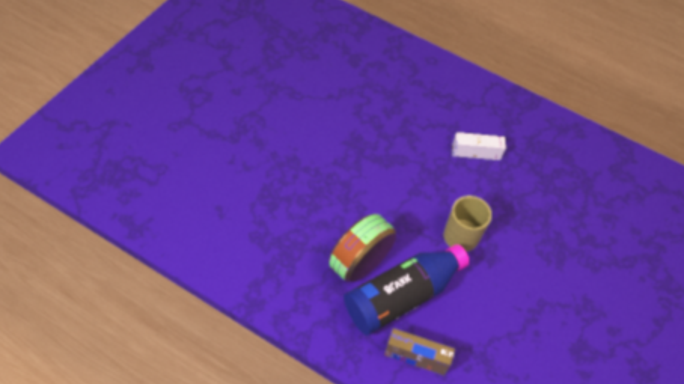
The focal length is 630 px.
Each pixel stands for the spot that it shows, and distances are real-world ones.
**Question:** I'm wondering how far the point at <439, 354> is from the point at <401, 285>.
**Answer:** 8.8 cm.

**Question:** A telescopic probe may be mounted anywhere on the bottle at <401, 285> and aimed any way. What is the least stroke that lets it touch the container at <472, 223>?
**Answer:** 1.2 cm.

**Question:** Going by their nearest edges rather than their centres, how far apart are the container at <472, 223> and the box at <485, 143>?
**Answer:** 10.5 cm.

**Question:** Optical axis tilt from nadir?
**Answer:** 34 deg.

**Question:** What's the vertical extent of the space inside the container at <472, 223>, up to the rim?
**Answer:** 5.2 cm.

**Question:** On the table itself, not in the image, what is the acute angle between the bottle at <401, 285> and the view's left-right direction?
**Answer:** 32 deg.

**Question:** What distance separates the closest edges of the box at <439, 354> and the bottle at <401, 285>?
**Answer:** 1.1 cm.

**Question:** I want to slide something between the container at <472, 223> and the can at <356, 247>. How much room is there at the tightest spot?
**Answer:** 7.2 cm.

